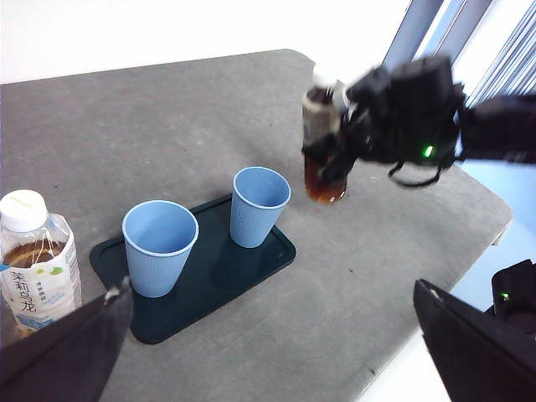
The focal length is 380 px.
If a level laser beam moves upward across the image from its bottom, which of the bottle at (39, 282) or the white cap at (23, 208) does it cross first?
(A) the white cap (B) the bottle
(B) the bottle
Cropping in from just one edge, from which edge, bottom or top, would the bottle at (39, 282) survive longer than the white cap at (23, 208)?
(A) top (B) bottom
(A) top
